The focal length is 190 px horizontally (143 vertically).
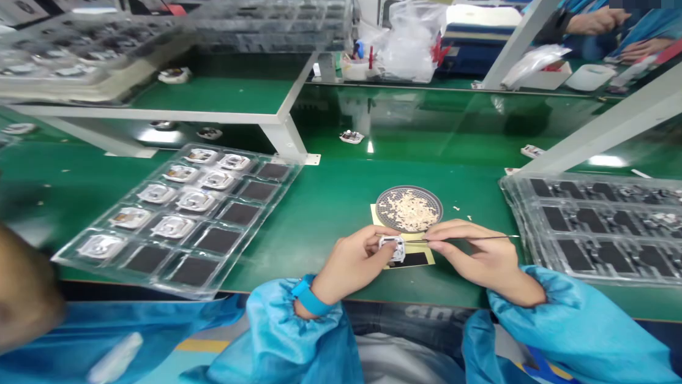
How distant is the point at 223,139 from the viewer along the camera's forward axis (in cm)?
76.3

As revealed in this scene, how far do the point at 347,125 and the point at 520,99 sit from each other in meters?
0.597

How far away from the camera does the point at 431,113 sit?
72.6 cm

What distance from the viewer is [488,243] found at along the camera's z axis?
7.01 inches

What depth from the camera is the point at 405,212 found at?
1.046 feet

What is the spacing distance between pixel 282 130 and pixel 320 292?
0.308 meters

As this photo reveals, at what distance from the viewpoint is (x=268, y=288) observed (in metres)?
0.255

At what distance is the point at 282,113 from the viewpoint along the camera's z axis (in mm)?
309

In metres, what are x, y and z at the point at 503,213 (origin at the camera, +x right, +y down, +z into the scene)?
(0.301, 0.053, 0.311)

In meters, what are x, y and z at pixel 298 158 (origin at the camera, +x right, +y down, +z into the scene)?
(-0.076, -0.084, 0.380)

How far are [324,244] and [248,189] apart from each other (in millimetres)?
185

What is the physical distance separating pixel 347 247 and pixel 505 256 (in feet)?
0.580

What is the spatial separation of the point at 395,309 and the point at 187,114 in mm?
603

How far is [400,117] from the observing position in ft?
2.476

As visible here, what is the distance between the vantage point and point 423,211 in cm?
31.6

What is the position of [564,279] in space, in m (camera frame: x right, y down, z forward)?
(0.256, 0.133, 0.176)

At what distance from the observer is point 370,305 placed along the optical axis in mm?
394
